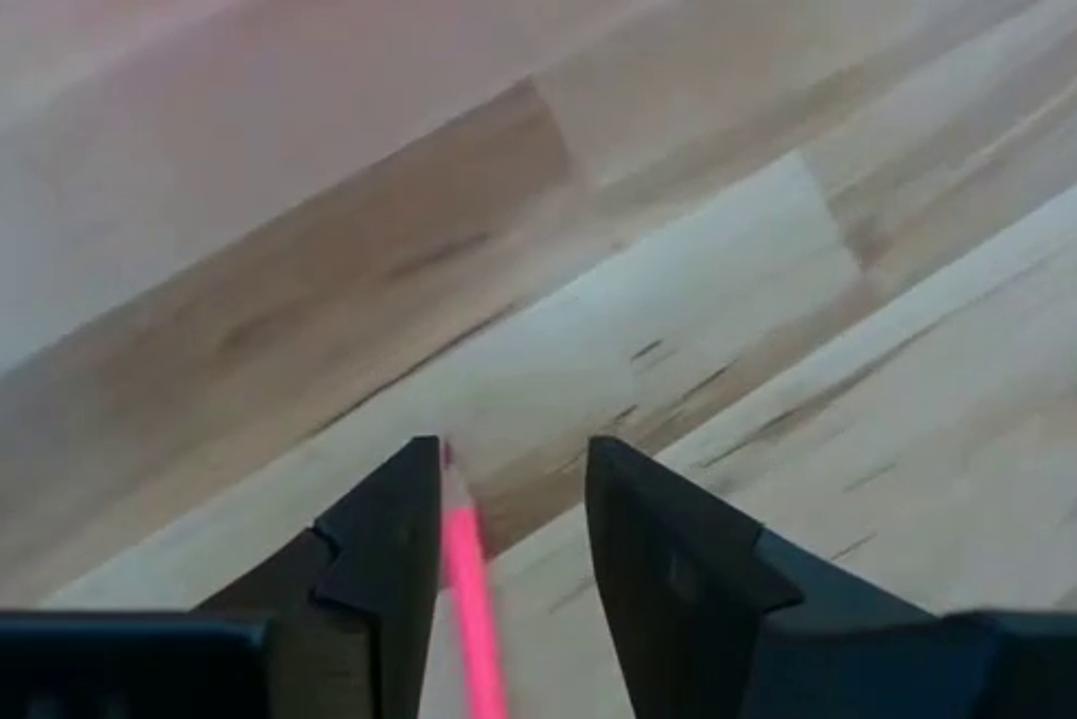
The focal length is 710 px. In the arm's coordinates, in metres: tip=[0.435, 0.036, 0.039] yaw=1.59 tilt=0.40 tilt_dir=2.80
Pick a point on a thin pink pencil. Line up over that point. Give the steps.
Thin pink pencil: at (462, 522)
Going straight down, the gripper lands at: (473, 440)
Error right in the image: about -0.002 m
Error up in the image: about -0.018 m
Image right, in the arm's axes = (cos(yaw), sin(yaw)) = (cos(1.59), sin(1.59)) = (-0.019, 1.000)
Image up, in the arm's axes = (-sin(yaw), cos(yaw)) = (-1.000, -0.019)
Move = error right * image right + error up * image up = -0.002 * (-0.019, 1.000) + (-0.018) * (-1.000, -0.019) = (0.018, -0.002) m
New position = tip + move = (0.435, 0.036) + (0.018, -0.002) = (0.453, 0.034) m
Distance to move = sqrt(0.018^2 + (-0.002)^2) = 0.018 m
Lined up before the move (within 0.02 m)? 0.018 < 0.02, so yes
